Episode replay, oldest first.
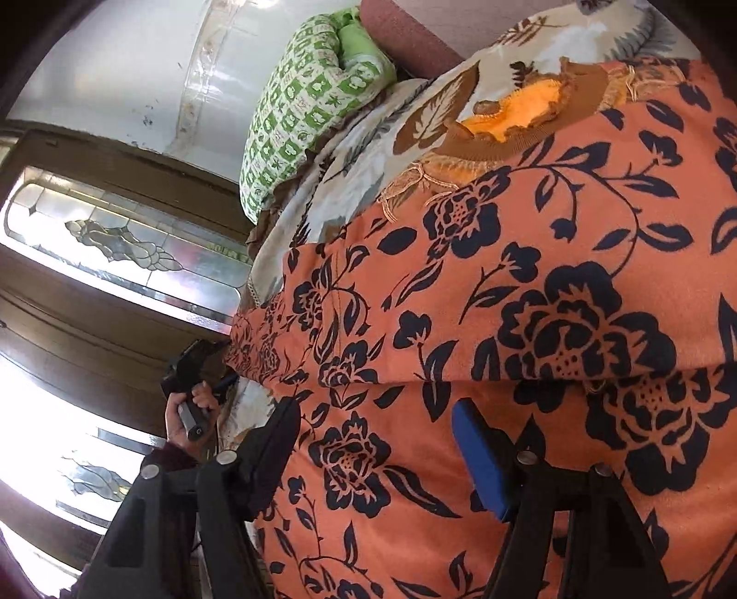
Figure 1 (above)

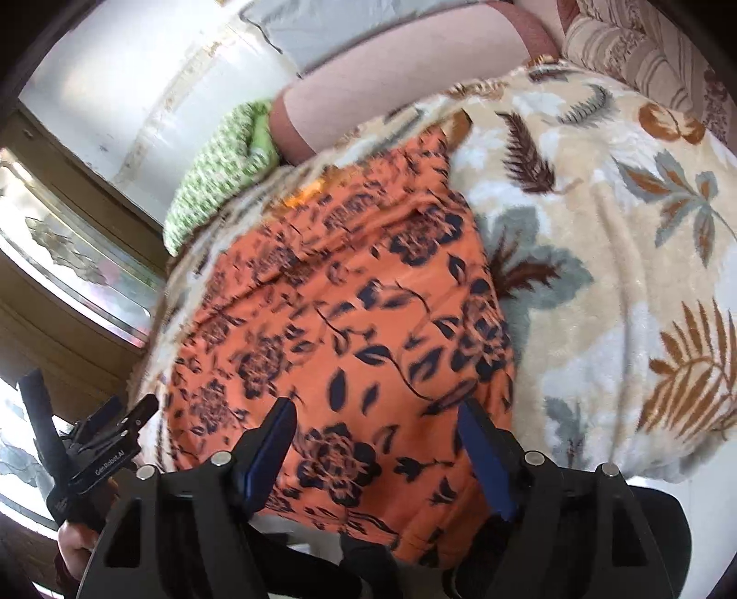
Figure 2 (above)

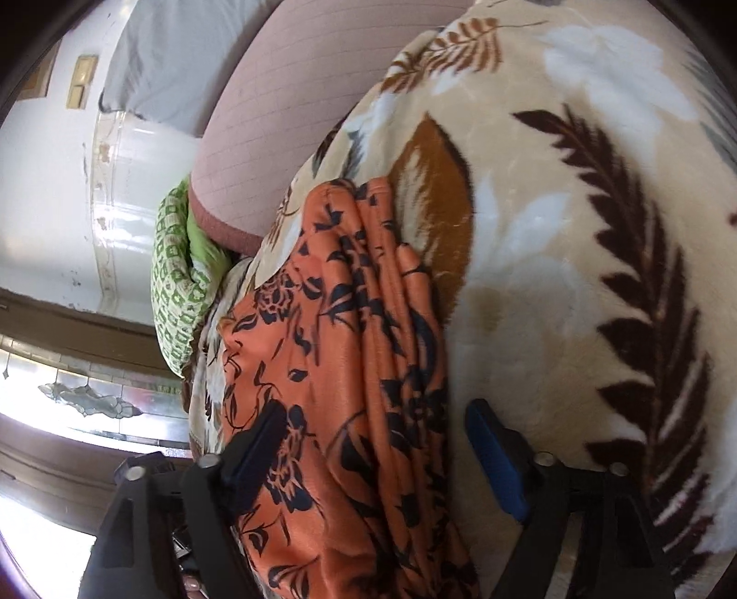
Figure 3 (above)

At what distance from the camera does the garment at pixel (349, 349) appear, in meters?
0.120 m

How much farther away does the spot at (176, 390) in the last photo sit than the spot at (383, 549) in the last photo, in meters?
0.950 m

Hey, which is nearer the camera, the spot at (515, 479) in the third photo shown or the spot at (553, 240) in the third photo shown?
the spot at (515, 479) in the third photo shown

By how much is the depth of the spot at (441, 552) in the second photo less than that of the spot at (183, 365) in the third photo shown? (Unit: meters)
0.562 m

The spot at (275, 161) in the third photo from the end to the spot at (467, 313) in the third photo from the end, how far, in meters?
0.523 m

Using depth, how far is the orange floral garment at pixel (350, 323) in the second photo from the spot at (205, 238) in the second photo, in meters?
0.658 m

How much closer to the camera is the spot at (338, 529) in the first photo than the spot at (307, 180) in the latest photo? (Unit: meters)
0.180 m

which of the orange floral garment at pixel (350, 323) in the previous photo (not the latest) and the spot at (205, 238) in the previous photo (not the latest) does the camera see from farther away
the spot at (205, 238) in the previous photo (not the latest)

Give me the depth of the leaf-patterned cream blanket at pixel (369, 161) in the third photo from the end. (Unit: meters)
0.331 m

